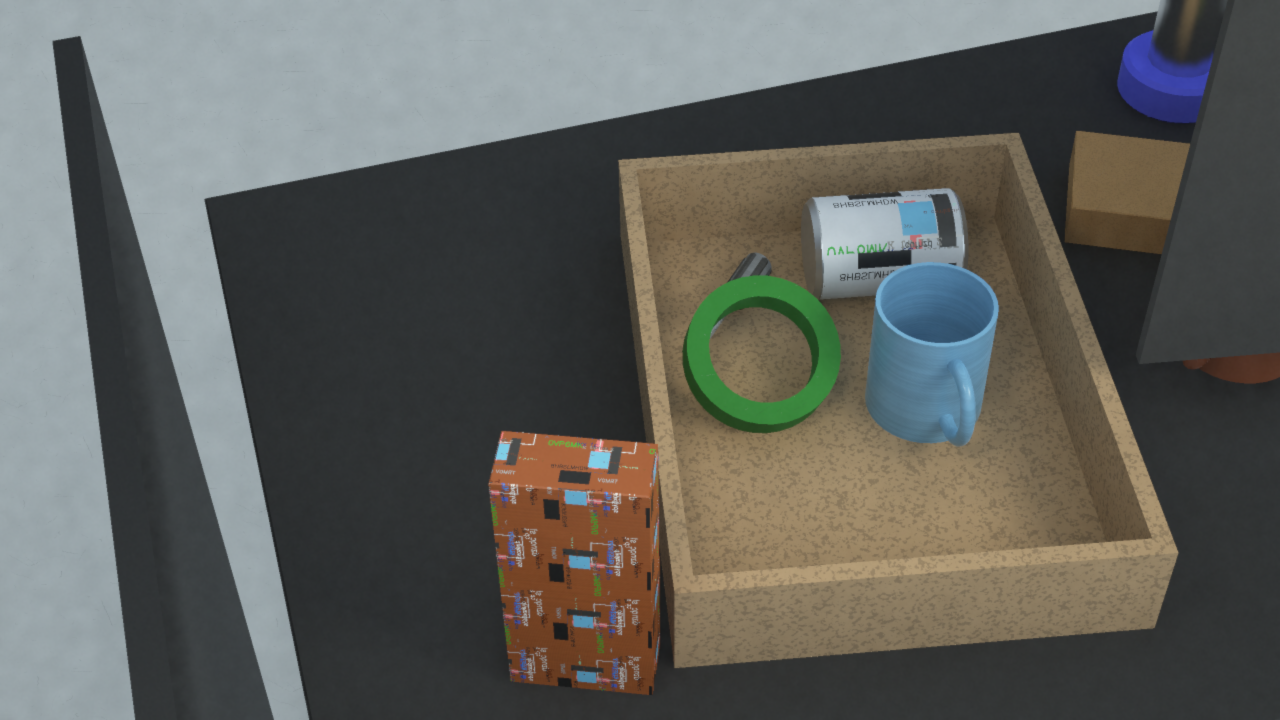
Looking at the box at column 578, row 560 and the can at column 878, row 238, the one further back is the can.
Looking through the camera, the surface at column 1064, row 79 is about 151.8 centimetres away.
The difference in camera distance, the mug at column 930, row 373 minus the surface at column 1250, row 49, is 20.9 centimetres.
